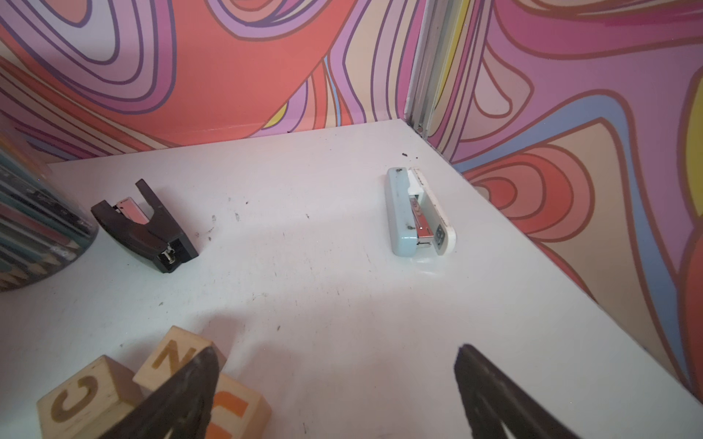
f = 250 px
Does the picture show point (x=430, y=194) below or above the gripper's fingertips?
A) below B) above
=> B)
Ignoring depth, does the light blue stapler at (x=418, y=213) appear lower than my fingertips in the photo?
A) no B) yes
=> A)
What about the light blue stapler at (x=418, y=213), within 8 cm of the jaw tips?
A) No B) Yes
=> A)
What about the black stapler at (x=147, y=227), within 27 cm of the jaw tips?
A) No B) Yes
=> B)
